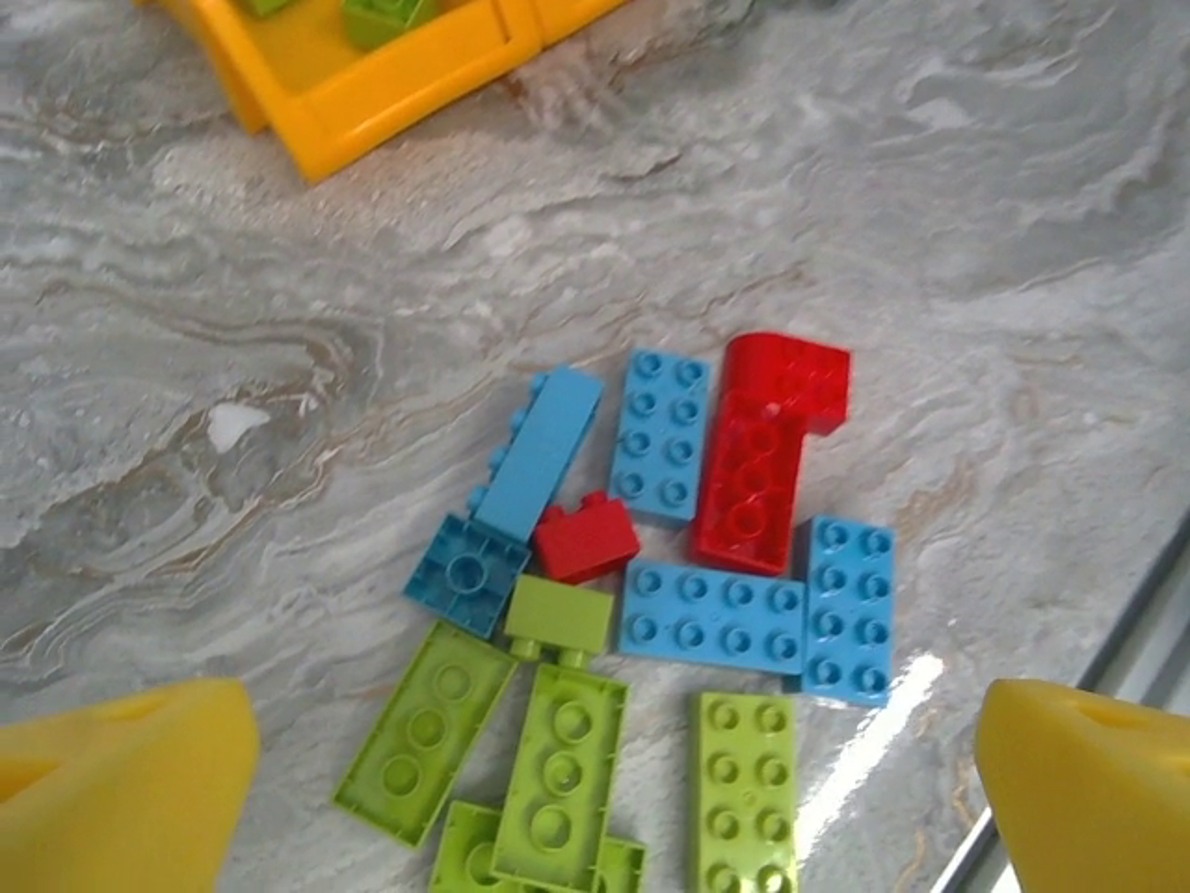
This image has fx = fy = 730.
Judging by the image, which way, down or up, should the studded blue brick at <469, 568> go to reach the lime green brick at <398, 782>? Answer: down
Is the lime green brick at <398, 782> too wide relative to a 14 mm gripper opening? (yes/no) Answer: yes
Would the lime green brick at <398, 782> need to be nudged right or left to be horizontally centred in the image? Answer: right
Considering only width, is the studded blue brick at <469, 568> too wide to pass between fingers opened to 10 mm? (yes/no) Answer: yes
